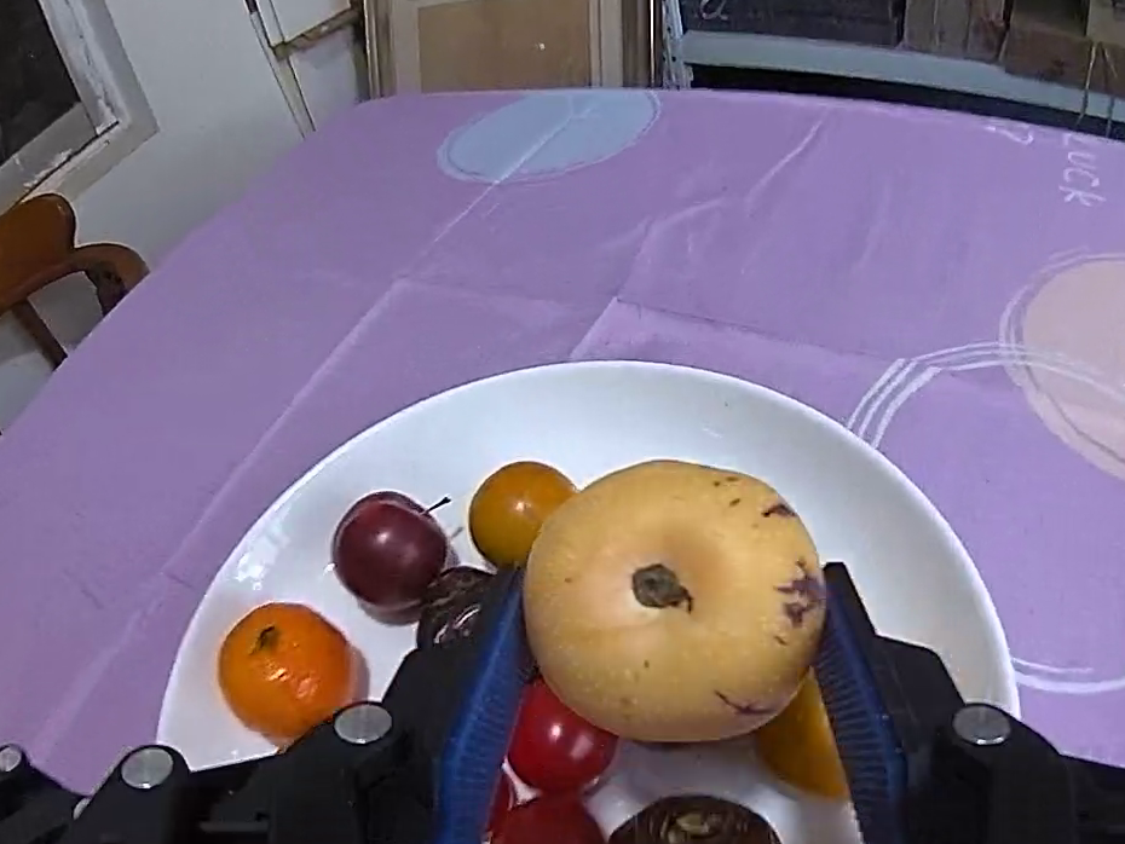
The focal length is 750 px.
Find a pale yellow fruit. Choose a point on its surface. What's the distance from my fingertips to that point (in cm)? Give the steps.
Where the fingertips would meet: at (675, 604), depth ≈ 12.9 cm
Pale yellow fruit: at (670, 583), depth ≈ 10.3 cm
Ahead = object depth - fingertip depth = 10.3 - 12.9 = -2.6 cm
Right of the fingertips ≈ -0.1 cm
Down from the fingertips ≈ -1.1 cm
Straight-line distance = √(ahead² + right² + down²) = √((-2.6)² + (-0.1)² + (-1.1)²) = 2.8 cm
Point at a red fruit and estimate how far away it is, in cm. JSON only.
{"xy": [557, 752], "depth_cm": 17.8}
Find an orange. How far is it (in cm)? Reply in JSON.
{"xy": [288, 670], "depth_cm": 19.0}
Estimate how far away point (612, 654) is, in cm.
10.1
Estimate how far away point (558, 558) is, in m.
0.109
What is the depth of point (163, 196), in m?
1.100
